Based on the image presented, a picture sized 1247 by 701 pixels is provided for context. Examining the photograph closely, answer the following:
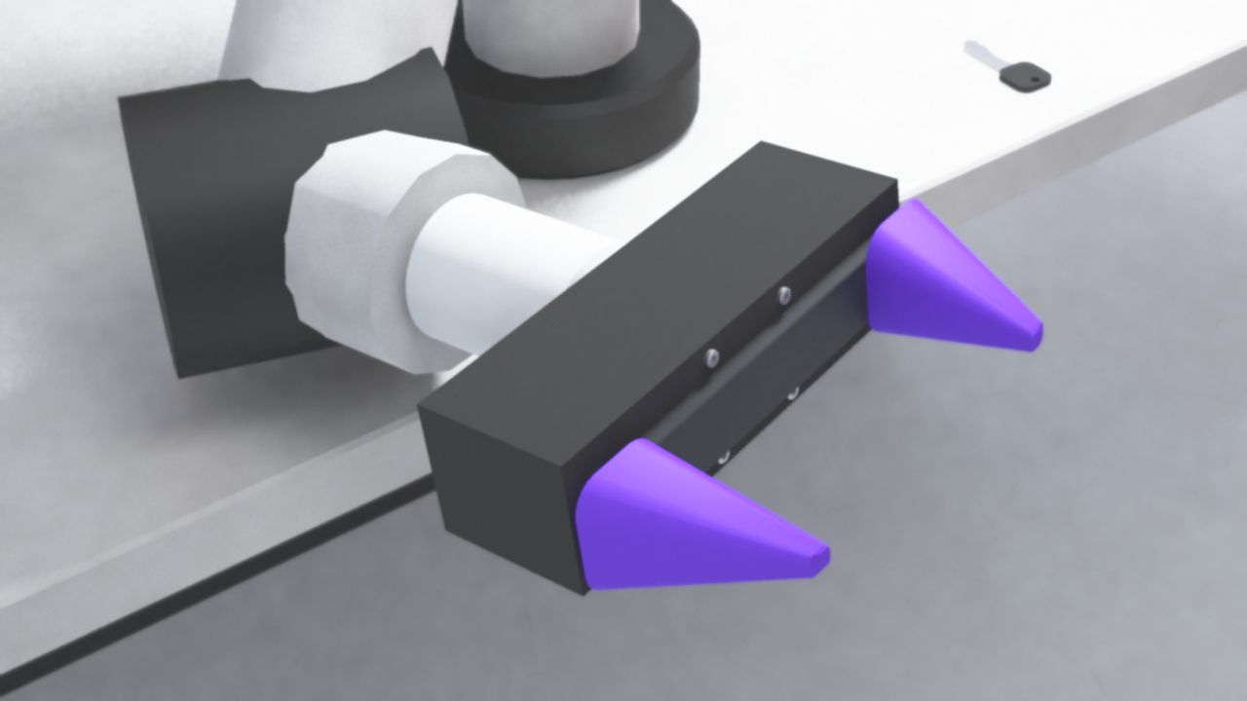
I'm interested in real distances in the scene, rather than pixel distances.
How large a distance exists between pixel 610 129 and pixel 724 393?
0.875ft

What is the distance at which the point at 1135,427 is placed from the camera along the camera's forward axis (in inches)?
72.42

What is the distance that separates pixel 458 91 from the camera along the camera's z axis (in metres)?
0.758

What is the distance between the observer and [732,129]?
79.9 centimetres

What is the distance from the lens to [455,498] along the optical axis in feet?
1.681

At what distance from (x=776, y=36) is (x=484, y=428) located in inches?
16.57

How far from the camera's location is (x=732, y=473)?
1792 millimetres

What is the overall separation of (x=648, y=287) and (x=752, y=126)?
0.284m

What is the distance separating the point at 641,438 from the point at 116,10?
1.622ft

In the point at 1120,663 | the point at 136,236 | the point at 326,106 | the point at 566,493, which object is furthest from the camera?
the point at 1120,663

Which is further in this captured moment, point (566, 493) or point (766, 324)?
point (766, 324)

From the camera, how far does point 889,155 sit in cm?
78.2

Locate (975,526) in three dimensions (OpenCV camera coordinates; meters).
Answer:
(0.322, 0.161, 1.733)

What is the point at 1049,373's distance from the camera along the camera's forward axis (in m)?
1.906

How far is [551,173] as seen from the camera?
30.02 inches

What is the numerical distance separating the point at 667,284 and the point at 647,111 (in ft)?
0.792

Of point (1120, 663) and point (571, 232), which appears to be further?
point (1120, 663)

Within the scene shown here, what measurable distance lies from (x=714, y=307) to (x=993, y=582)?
3.984 feet

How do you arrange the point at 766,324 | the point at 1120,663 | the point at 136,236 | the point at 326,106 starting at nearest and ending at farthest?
1. the point at 766,324
2. the point at 326,106
3. the point at 136,236
4. the point at 1120,663

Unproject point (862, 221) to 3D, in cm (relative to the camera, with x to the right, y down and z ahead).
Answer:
(7.0, -3.8, 55.4)

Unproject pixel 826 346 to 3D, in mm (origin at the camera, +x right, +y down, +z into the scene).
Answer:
(59, -1, 547)

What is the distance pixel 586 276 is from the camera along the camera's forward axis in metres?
0.540
